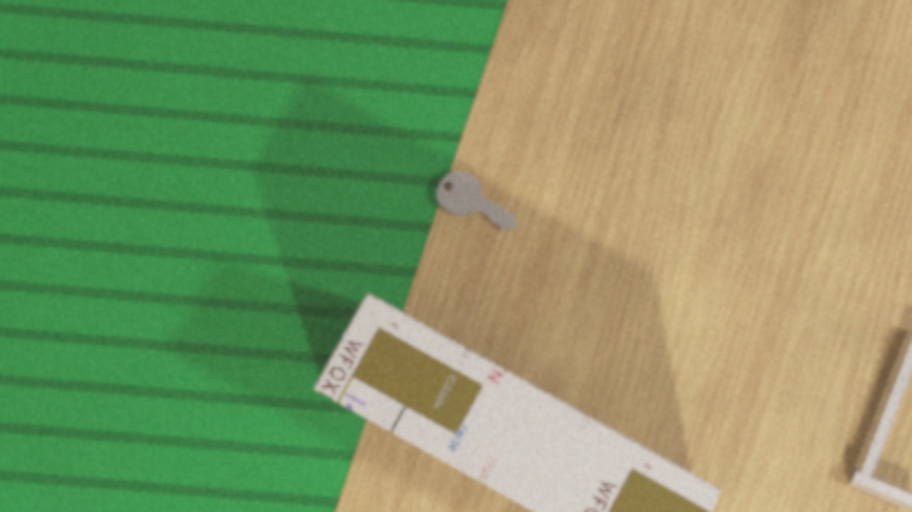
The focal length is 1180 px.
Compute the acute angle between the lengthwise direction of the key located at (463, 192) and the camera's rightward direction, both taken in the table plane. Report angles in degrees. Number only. 32
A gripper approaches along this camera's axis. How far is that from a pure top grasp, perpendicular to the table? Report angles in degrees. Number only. 8
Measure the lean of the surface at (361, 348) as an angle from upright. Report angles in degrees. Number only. 90
